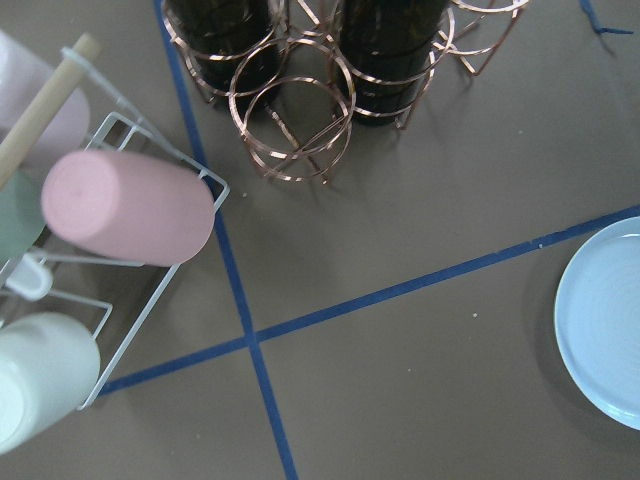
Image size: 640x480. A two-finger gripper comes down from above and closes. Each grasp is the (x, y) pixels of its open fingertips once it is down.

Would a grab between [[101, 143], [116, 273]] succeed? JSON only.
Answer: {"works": true}

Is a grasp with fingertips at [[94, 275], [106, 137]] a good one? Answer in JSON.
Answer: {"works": true}

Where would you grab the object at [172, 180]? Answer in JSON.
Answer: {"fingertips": [[111, 142], [123, 269]]}

